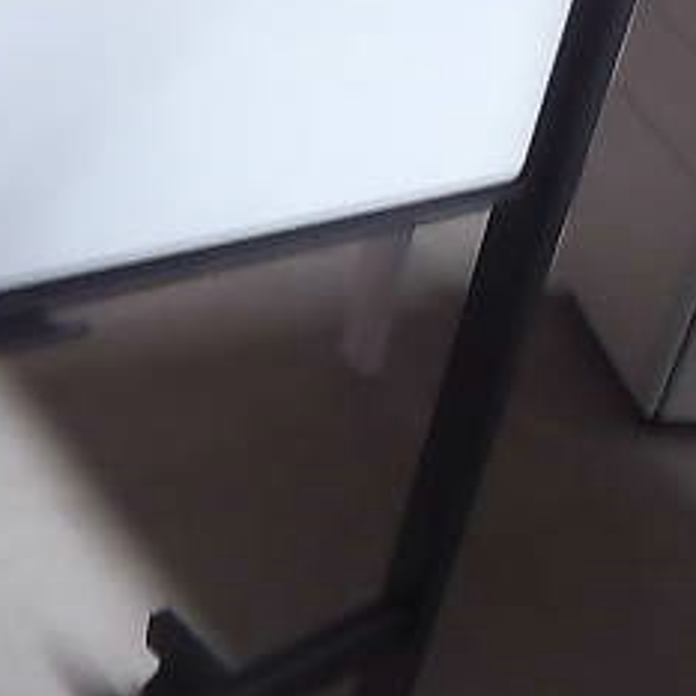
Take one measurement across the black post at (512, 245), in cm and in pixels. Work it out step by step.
True span: about 4.3 cm
Edges: (483, 236), (552, 258)
Span in the image = sqrt((552 - 483)^2 + (258 - 236)^2) = 72 px
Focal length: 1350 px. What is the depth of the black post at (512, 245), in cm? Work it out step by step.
Distance = focal length * true span / span in the image = 1350 * 4.3 / 72 = 80.6 cm
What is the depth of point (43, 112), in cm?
52.2
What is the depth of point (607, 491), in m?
1.710
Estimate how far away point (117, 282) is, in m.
0.598
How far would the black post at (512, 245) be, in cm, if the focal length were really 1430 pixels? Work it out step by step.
Distance = focal length * true span / span in the image = 1430 * 4.3 / 72 = 85.4 cm
